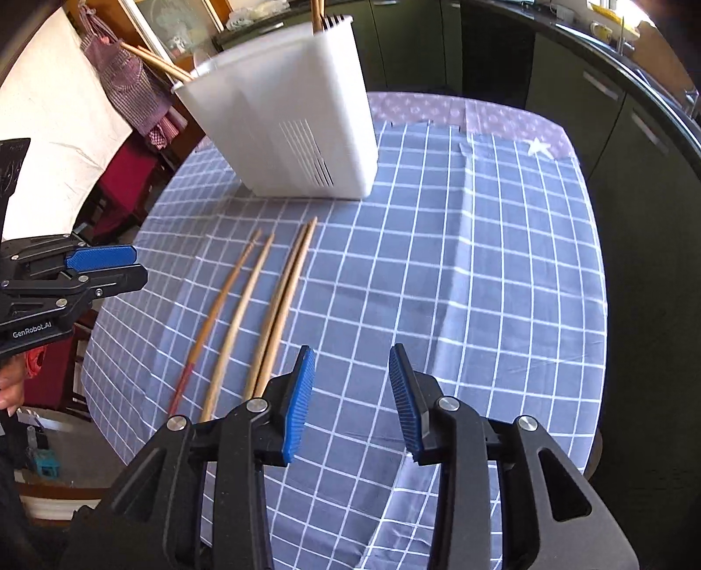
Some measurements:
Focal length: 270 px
Question: Report the depth value at the purple cloth @ x=465, y=114. Report lengths in inches. Format: JSON
Answer: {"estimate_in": 10.4}

Question: how much farther is the spot at pixel x=270, y=307 compared to the spot at pixel x=246, y=112
Report lengths in inches. Format: JSON
Answer: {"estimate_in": 2.4}

Question: Does the spot at pixel x=352, y=144 or the spot at pixel x=258, y=269 sit farther from the camera? Format: JSON
Answer: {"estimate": "spot at pixel x=258, y=269"}

Question: Compute the norm of the vector from the spot at pixel x=400, y=74 to the purple cloth @ x=465, y=114. Report lengths in inches. Format: JSON
Answer: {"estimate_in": 60.9}

Question: Depth estimate for the spot at pixel x=400, y=74, please. Report lengths in inches. Format: JSON
Answer: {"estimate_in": 50.8}

Question: Can you tell me whether the spot at pixel x=545, y=155 or the spot at pixel x=300, y=479 is closer to the camera? Format: JSON
Answer: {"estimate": "spot at pixel x=300, y=479"}

